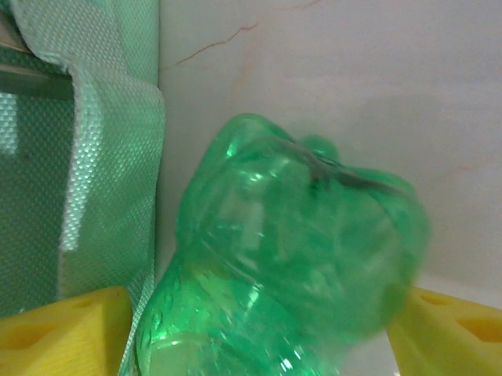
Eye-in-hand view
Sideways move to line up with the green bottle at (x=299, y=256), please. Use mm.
12 mm right
